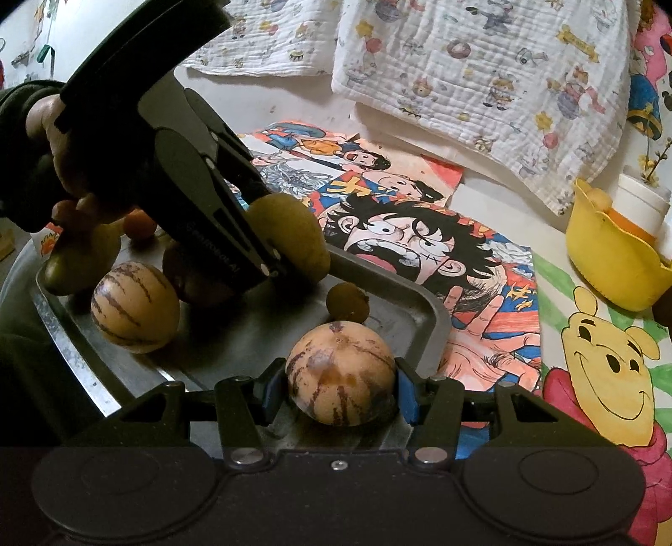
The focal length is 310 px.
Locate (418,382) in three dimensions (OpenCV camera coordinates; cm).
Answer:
(2.6, 3.1, 10.1)

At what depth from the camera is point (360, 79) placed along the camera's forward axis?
1.330ft

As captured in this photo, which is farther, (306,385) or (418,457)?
(306,385)

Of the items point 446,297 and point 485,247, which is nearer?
point 446,297

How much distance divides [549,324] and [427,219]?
17.7cm

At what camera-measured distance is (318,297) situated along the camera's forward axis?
225mm

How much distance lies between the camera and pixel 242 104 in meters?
0.610

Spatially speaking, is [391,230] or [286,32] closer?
[391,230]

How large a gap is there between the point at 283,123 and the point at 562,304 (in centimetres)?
55.8

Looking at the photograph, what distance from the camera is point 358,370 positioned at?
11.4 centimetres

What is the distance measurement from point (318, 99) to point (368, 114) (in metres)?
0.123

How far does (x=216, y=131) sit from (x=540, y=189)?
44.6 cm

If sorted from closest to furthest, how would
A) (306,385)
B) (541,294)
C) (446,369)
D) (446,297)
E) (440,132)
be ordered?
(306,385), (446,369), (446,297), (541,294), (440,132)

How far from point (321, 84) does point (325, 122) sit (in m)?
0.079

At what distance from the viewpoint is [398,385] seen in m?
0.120

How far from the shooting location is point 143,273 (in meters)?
0.144

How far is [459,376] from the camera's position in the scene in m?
0.179

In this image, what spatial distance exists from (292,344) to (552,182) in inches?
17.38

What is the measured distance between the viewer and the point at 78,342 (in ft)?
0.479

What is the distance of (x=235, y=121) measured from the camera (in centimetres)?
64.5

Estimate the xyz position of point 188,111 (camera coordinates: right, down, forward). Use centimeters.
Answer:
(-8.3, -9.8, 13.8)

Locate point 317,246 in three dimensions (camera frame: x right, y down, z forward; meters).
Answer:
(-0.015, -0.028, 0.205)

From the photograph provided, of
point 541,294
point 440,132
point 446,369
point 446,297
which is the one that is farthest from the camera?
point 440,132
